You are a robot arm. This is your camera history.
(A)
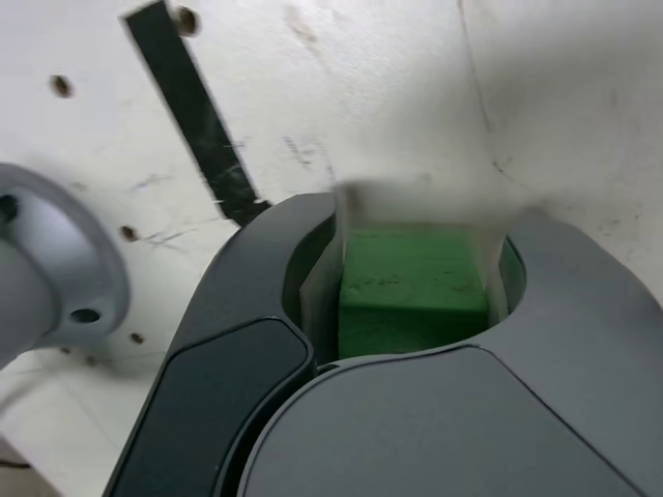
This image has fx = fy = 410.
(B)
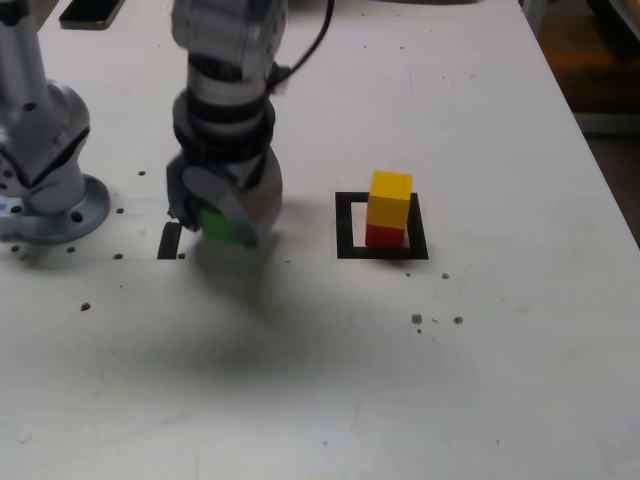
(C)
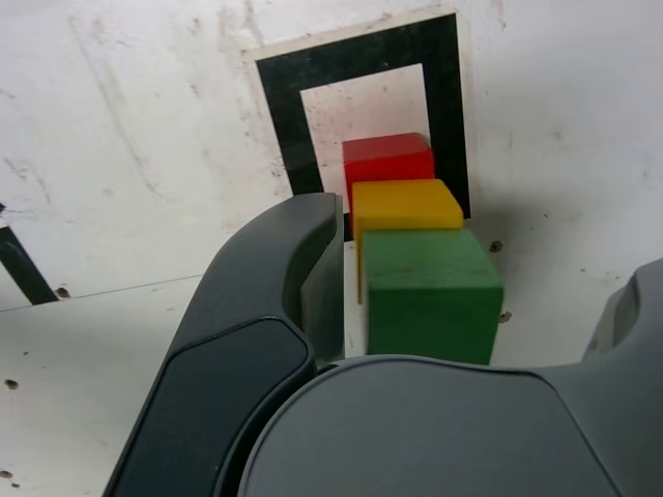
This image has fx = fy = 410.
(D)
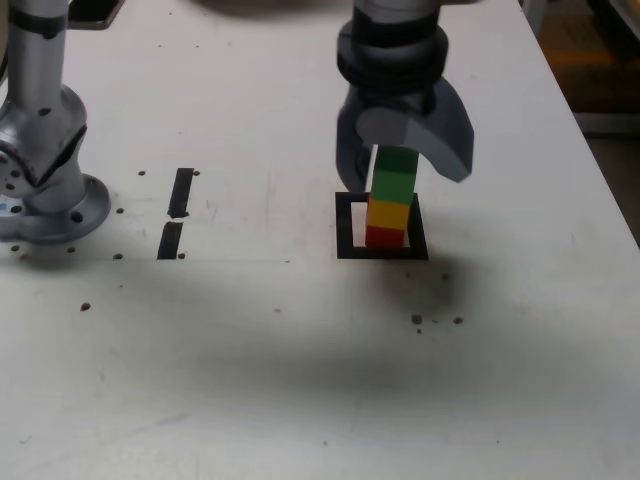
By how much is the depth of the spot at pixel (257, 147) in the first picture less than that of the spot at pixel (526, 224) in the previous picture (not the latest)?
3.3 in

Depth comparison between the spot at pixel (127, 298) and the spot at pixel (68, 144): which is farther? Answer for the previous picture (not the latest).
The spot at pixel (127, 298)

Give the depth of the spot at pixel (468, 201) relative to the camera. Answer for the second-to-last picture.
9.1 in

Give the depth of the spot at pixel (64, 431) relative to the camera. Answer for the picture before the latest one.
13.1 in

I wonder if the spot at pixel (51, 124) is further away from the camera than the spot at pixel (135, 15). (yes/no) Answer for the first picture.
Yes

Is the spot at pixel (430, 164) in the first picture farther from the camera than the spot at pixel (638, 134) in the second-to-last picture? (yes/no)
No

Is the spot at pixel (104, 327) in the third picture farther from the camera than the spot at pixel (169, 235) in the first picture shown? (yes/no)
Yes

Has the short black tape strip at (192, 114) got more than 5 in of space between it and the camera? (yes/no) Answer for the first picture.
Yes

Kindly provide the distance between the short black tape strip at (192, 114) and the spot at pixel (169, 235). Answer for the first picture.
2.3 in

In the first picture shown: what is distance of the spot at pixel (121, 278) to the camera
8.1 in

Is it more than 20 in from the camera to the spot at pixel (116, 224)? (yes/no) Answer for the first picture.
No

